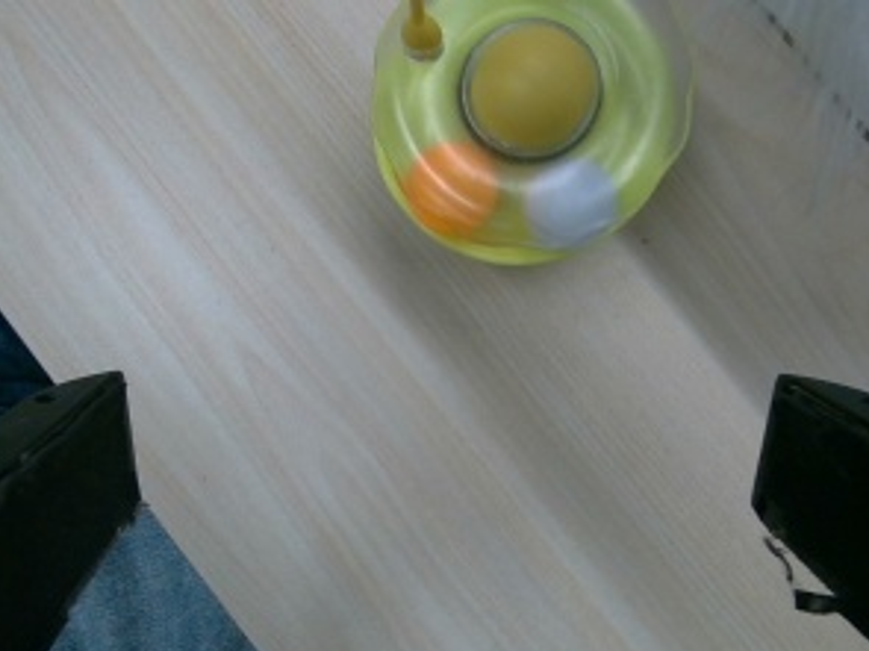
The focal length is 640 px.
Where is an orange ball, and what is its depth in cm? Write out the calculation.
Pixel: (452, 187)
Edge pixels: (419, 222), (488, 153)
Span in the image = sqrt((488 - 419)^2 + (222 - 153)^2) = 98 px
Physical span: about 2.6 cm
Distance from the camera = focal length * physical span / span in the image = 640 * 2.6 / 98 = 17.0 cm
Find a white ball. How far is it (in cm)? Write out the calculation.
Pixel: (572, 192)
Edge pixels: (530, 223), (612, 182)
Span in the image = sqrt((612 - 530)^2 + (223 - 182)^2) = 92 px
Physical span: about 2.3 cm
Distance from the camera = focal length * physical span / span in the image = 640 * 2.3 / 92 = 16.0 cm
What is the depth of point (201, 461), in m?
0.233
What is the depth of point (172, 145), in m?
0.232
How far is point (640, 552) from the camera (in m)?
0.220
